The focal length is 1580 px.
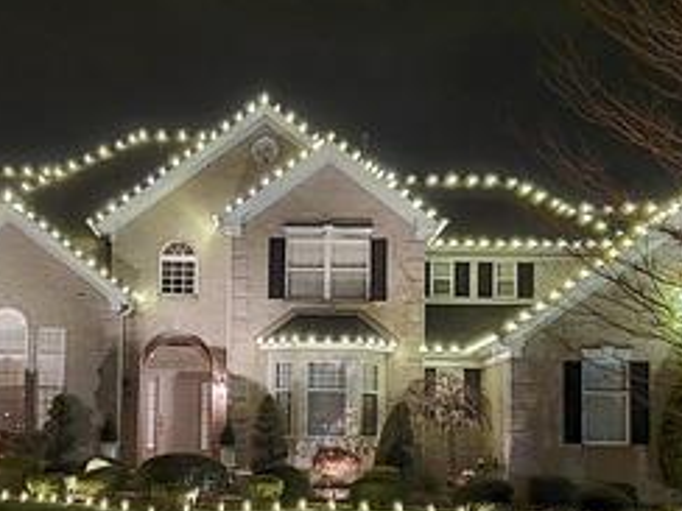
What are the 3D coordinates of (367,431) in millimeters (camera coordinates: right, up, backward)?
(536, -3577, -31982)

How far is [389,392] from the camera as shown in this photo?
32.3 meters

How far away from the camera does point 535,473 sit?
2982 centimetres

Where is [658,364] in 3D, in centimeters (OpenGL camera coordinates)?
(605, -209, -3049)

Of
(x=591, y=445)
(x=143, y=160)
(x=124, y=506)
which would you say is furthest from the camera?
(x=143, y=160)

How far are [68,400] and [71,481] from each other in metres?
5.50

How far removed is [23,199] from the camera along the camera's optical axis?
35553 millimetres

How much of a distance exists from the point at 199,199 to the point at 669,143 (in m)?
20.7

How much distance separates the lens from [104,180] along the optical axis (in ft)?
120

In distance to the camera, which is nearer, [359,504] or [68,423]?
[359,504]

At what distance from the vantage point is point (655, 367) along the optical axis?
30472mm

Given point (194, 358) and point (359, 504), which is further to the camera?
point (194, 358)

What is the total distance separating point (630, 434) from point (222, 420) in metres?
8.13

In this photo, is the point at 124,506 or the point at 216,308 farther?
the point at 216,308

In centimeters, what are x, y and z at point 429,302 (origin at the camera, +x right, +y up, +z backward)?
(191, -104, -3464)

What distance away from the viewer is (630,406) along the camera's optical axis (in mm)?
30358

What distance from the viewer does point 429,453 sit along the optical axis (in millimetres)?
31769

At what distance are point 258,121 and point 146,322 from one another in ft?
16.1

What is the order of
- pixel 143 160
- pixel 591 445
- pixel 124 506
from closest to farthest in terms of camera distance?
1. pixel 124 506
2. pixel 591 445
3. pixel 143 160

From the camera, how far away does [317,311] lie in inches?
1289

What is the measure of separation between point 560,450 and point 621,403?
154 centimetres

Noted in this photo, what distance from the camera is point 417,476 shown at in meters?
29.8

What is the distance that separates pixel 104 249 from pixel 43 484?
862 centimetres
